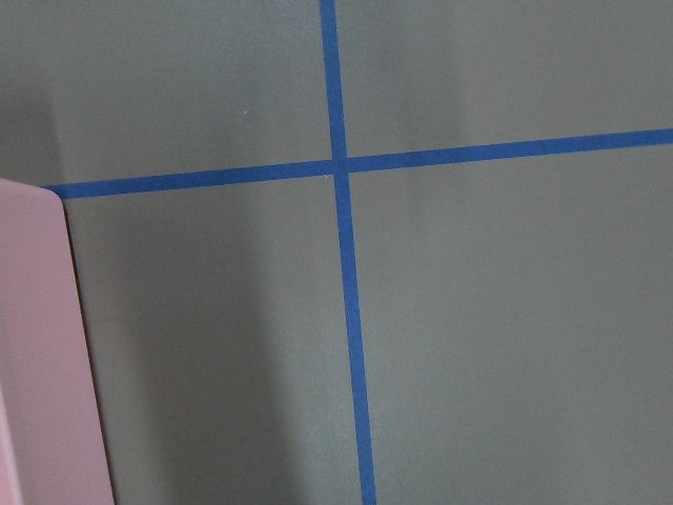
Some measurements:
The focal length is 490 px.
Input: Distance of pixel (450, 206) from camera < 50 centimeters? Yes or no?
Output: Yes.
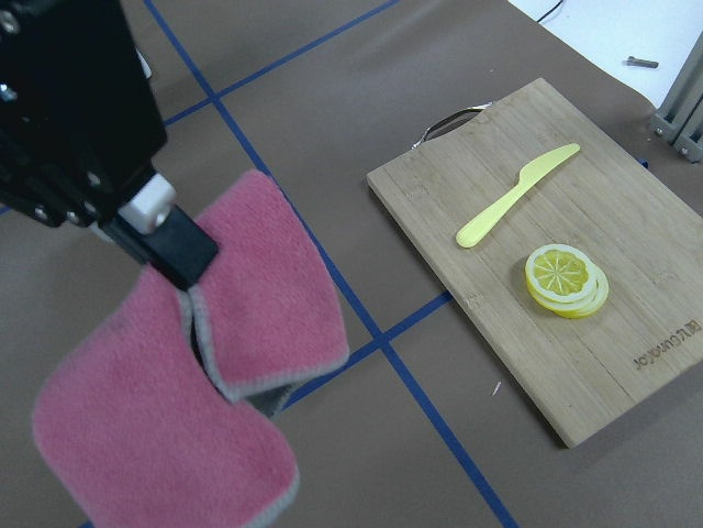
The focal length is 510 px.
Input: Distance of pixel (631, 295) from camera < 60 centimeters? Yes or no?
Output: Yes.
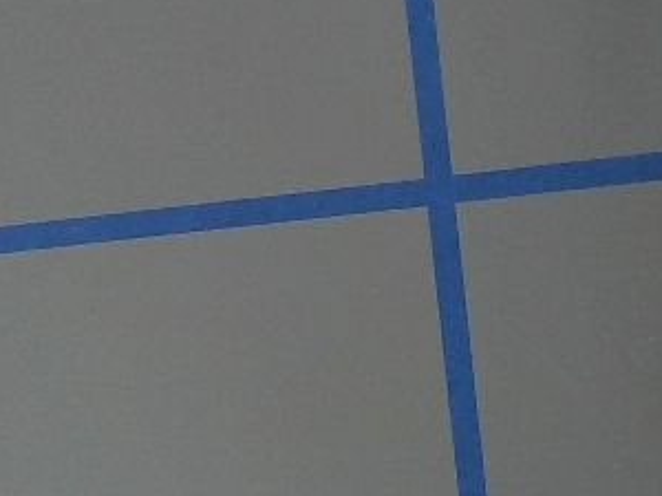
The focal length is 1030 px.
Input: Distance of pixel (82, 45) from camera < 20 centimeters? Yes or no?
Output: No.
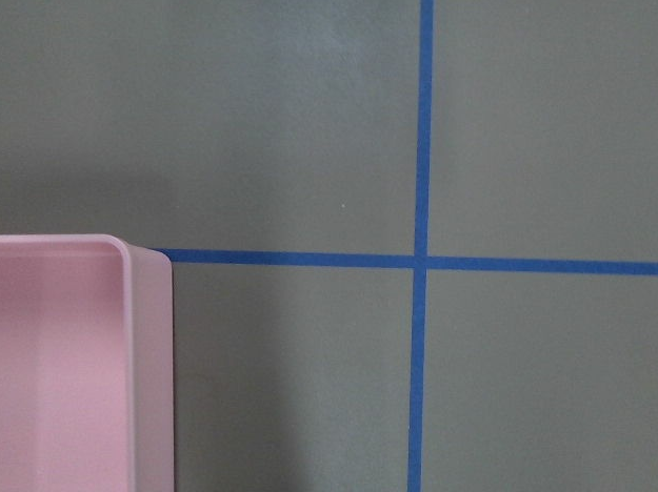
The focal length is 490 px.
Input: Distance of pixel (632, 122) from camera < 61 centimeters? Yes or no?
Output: Yes.
